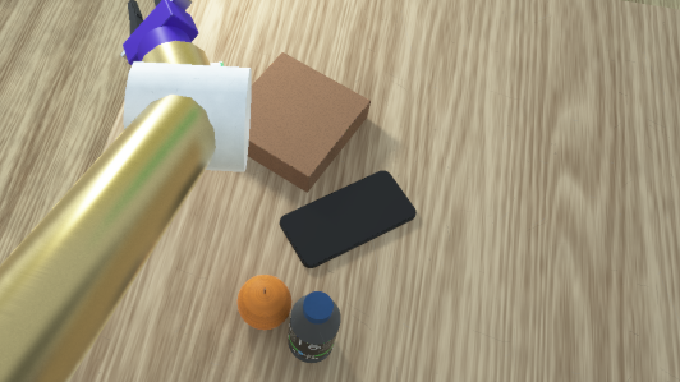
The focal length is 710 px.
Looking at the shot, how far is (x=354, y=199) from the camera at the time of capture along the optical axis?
889mm

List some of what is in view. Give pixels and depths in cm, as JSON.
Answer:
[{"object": "box", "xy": [301, 120], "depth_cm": 90.4}, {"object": "phone", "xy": [347, 219], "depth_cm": 87.5}, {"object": "bottle", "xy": [313, 327], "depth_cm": 71.4}]

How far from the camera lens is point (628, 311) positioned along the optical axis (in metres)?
0.863

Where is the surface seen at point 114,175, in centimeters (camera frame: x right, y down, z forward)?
(-15.7, -1.1, 48.0)

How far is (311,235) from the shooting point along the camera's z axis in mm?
858

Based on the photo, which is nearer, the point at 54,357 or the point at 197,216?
the point at 54,357

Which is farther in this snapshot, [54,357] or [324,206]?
[324,206]

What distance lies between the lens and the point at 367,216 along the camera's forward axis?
880mm

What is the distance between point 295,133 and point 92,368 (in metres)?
0.371

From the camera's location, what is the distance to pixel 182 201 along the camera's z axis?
540 mm

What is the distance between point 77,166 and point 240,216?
906 millimetres

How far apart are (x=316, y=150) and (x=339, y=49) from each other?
208 millimetres

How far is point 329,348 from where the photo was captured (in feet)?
2.501

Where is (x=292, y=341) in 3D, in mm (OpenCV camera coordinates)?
(-52, 163, 764)

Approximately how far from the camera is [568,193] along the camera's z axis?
936 mm

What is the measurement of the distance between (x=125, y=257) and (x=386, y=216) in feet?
1.574

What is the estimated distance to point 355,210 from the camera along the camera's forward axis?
882 millimetres
